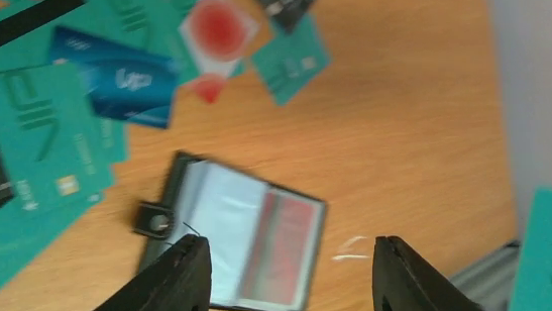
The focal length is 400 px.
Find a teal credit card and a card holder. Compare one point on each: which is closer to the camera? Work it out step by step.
Teal credit card: at (33, 107), depth: about 23.7 cm
Card holder: at (262, 226), depth: about 32.3 cm
Depths: 23.7 < 32.3
Closer: teal credit card
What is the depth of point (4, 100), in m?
0.229
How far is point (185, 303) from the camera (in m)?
0.082
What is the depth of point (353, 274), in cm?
39.1
